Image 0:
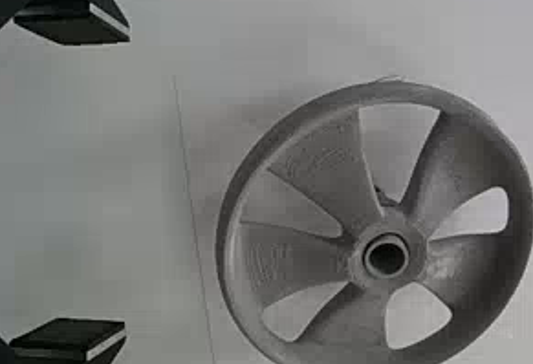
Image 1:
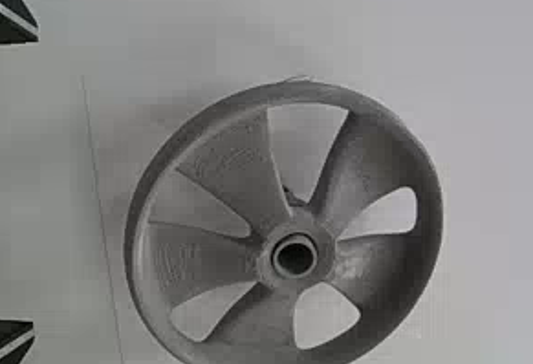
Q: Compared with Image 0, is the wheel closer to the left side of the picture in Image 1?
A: yes
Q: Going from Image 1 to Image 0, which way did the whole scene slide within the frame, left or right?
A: right
